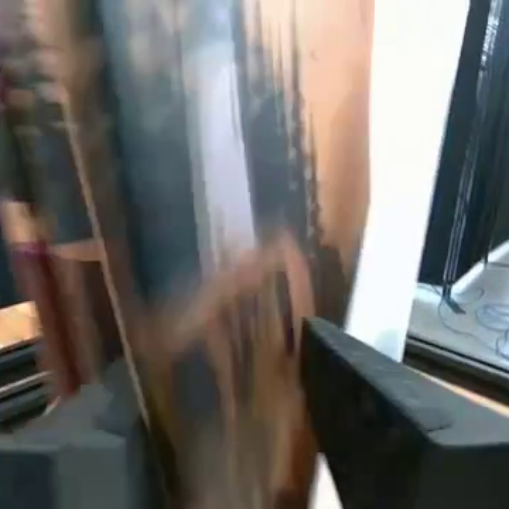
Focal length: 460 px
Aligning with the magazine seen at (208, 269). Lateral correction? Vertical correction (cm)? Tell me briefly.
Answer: Move the gripper 0.8 centimeters to the left and 2.8 centimeters up.
